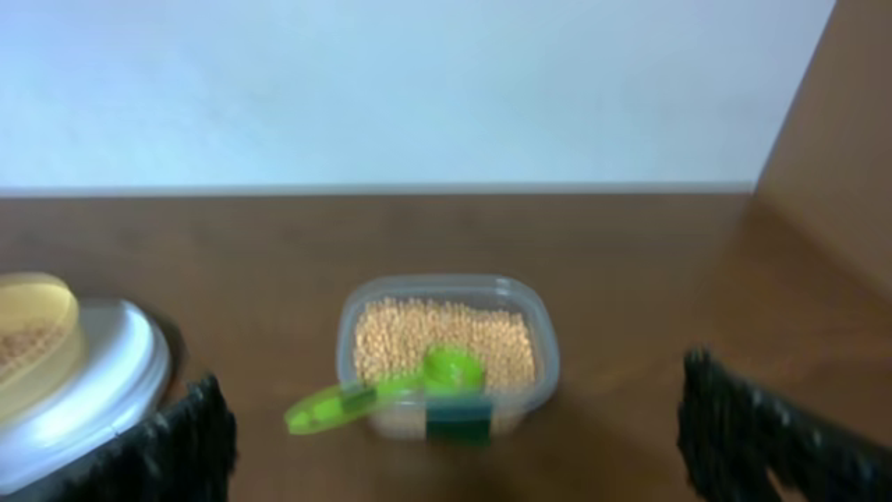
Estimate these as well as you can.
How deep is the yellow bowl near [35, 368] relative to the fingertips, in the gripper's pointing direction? about 18 centimeters
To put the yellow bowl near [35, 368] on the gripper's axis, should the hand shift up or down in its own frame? down
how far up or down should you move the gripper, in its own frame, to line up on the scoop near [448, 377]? down 15 centimeters
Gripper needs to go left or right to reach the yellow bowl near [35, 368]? left
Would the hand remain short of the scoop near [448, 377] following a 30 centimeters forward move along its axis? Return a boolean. false
